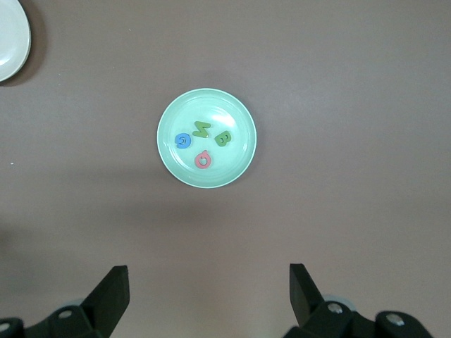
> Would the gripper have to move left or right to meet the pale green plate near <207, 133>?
It's left for the pale green plate near <207, 133>.
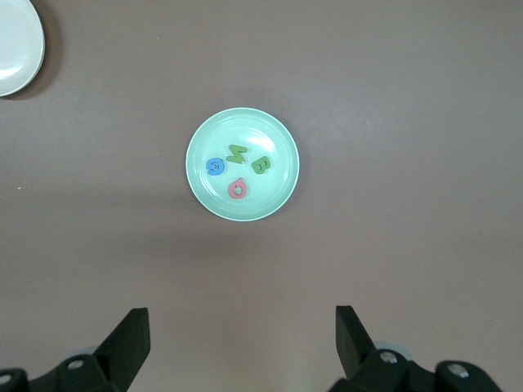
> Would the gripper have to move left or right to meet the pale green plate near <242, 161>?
It's left for the pale green plate near <242, 161>.
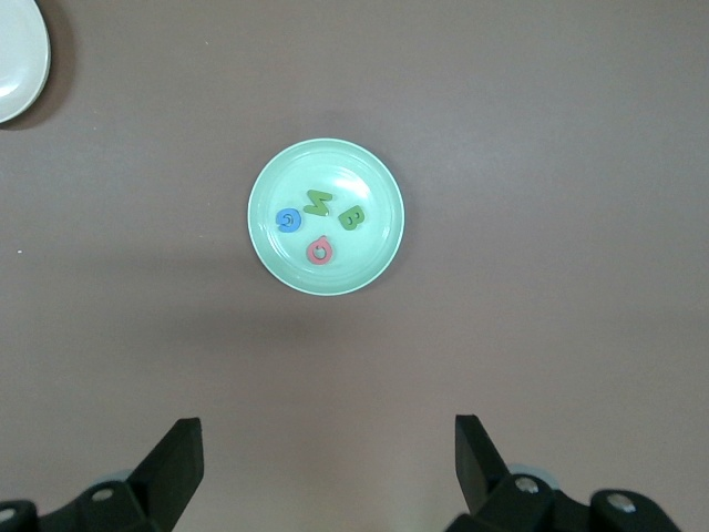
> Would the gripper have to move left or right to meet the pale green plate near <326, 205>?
It's left for the pale green plate near <326, 205>.
